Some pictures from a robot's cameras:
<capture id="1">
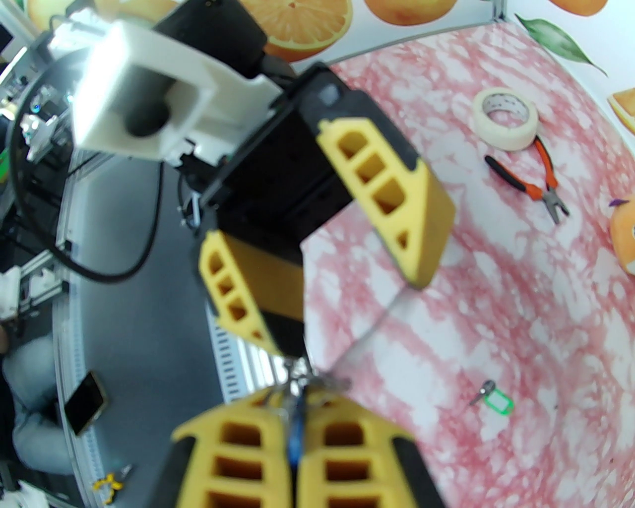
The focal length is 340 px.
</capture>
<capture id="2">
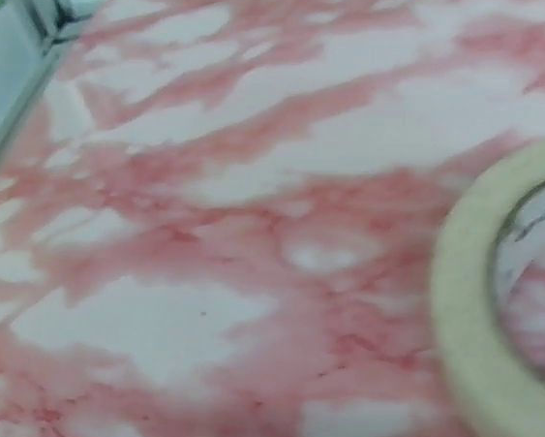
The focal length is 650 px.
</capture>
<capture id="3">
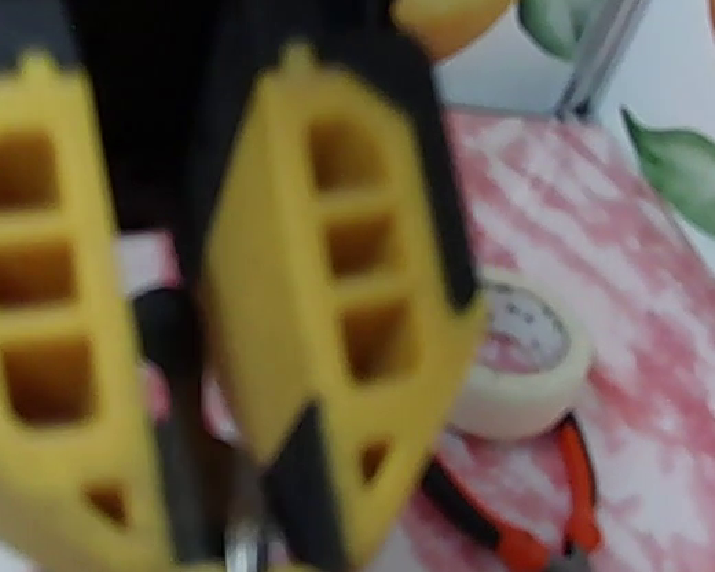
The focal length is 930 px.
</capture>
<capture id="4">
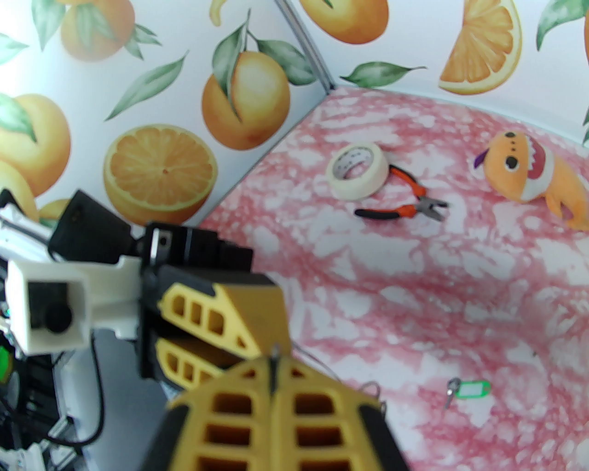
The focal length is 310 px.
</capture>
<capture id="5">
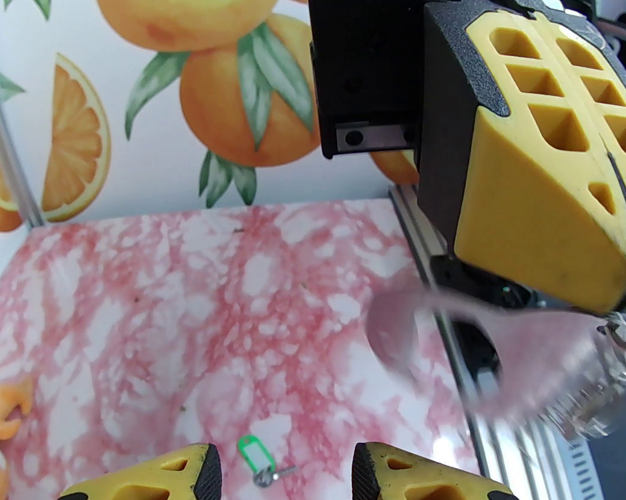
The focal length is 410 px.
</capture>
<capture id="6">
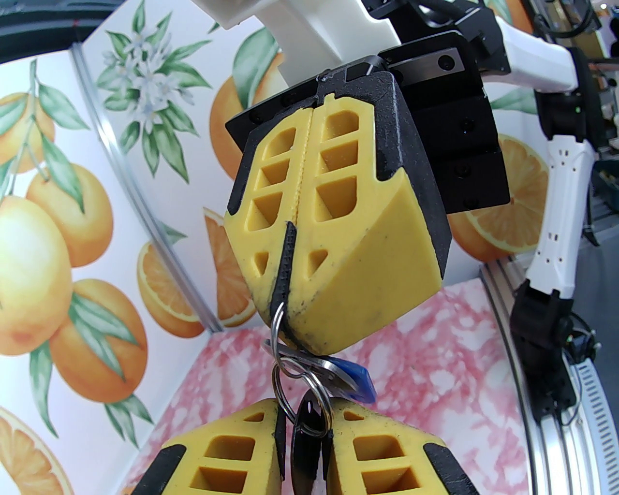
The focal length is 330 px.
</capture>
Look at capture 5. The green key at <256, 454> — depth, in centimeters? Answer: about 34.9 cm
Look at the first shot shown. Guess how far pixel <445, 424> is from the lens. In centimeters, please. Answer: about 32.5 cm
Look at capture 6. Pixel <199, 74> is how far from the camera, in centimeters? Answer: about 58.9 cm
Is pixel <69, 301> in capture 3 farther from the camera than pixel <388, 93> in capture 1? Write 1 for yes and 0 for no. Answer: 0
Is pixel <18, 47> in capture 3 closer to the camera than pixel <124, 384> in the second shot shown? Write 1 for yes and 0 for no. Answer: 1
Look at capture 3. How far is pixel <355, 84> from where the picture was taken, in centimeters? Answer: about 11.9 cm
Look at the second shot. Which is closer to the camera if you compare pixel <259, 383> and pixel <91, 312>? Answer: pixel <259, 383>
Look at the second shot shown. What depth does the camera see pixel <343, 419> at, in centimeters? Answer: about 20.3 cm
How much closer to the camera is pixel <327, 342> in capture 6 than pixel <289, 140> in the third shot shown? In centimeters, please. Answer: 4.6 cm
